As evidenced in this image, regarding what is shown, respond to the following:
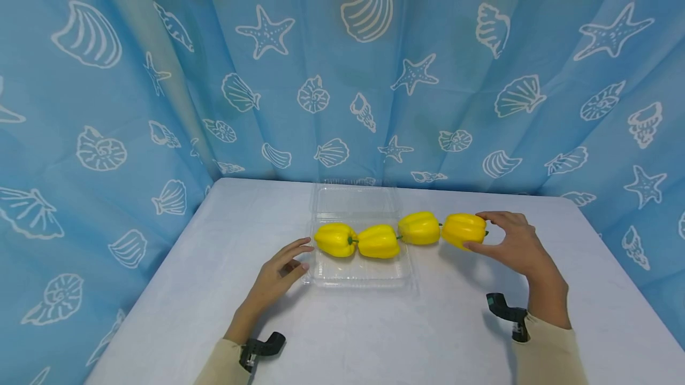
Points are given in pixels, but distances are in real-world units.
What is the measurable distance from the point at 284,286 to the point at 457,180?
22.28 inches

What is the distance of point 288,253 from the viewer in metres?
0.51

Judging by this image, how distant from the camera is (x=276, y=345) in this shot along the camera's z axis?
1.462 ft

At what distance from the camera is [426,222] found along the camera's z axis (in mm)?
590

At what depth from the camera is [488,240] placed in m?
0.49

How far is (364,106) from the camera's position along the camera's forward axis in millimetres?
599

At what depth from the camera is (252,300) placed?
469 millimetres

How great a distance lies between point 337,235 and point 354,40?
0.42 metres

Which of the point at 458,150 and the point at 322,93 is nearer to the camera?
the point at 322,93

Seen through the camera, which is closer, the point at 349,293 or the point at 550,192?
the point at 349,293

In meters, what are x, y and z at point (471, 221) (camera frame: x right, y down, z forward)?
(0.262, 0.060, 0.515)

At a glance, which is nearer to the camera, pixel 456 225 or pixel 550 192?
pixel 456 225

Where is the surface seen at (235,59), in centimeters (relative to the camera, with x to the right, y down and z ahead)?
(-20.0, -29.3, 52.5)

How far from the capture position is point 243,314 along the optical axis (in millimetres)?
454

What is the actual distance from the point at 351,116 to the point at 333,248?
0.34m

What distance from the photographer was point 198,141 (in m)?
0.73

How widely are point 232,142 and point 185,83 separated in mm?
182

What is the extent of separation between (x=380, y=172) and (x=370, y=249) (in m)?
0.26

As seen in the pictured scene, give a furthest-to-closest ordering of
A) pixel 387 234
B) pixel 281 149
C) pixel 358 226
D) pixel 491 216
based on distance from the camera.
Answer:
pixel 281 149, pixel 358 226, pixel 387 234, pixel 491 216

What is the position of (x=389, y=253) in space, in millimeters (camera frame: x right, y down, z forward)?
(111, 139, 559)

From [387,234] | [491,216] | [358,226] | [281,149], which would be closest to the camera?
[491,216]

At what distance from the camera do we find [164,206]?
59.8 cm

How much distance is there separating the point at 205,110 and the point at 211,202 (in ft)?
0.87
